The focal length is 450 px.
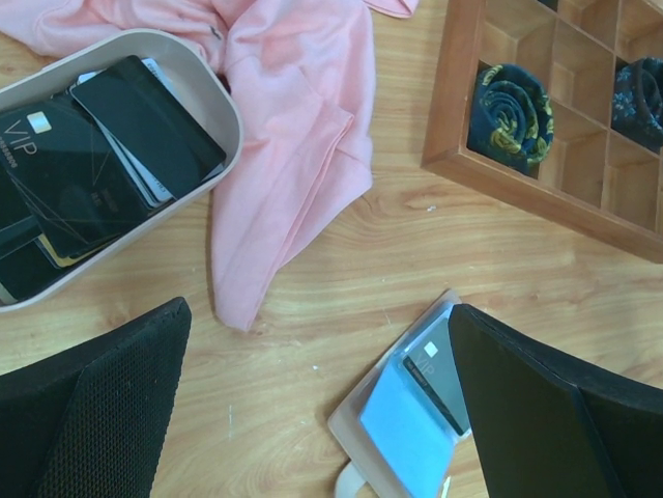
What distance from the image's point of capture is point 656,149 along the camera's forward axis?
45.6 centimetres

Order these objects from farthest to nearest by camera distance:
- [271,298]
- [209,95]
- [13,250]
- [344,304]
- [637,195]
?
[637,195]
[344,304]
[271,298]
[209,95]
[13,250]

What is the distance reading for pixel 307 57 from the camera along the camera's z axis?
323 mm

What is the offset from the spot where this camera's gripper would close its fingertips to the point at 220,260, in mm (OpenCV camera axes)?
(-72, -12, 153)

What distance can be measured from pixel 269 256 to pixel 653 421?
10.60 inches

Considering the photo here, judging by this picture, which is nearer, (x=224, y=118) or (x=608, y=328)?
(x=224, y=118)

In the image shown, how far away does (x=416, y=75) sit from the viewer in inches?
15.77

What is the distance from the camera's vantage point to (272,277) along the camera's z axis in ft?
1.036

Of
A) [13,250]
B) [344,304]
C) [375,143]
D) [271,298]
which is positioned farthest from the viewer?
[375,143]

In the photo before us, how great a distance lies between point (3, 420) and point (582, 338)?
0.504 meters

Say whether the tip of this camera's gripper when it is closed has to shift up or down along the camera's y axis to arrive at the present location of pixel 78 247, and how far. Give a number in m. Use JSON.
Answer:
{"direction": "up", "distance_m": 0.021}

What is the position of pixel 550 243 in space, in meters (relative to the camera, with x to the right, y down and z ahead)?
(0.220, -0.006, 0.452)

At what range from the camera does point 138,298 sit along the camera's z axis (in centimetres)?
28.5

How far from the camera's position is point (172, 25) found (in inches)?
11.08

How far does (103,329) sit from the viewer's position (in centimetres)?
27.5

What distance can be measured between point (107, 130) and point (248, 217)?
103mm

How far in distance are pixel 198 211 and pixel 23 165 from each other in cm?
10.4

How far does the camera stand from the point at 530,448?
0.092 m

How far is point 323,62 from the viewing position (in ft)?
1.106

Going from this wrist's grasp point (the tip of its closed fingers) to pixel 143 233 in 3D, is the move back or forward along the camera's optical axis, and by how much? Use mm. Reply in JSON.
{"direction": "forward", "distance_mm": 122}

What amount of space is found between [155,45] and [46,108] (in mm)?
75

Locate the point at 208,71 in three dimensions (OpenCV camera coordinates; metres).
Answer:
(-0.076, -0.110, 0.276)

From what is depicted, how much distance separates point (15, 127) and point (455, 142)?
29.6cm

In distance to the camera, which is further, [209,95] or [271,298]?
[271,298]

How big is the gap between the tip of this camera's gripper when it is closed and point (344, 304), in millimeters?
200

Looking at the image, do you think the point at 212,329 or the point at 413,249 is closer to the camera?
the point at 212,329

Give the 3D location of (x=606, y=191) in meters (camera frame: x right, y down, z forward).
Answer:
(0.301, -0.063, 0.493)
